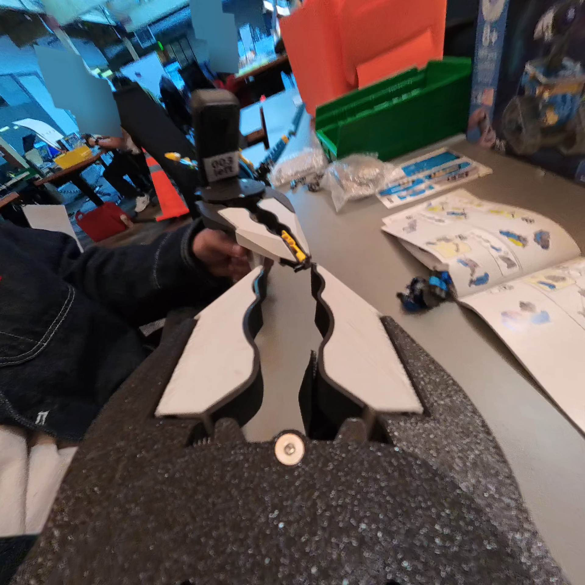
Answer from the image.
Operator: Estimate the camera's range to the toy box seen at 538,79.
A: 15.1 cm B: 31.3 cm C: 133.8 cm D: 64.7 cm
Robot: B
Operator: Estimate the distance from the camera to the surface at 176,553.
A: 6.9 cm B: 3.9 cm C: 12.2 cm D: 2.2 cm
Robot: B
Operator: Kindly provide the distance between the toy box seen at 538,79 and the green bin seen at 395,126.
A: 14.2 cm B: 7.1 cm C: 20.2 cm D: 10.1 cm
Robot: C
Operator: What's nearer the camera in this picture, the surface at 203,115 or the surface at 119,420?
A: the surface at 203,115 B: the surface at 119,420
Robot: B
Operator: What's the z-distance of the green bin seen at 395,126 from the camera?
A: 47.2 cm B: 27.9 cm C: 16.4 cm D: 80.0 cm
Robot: A
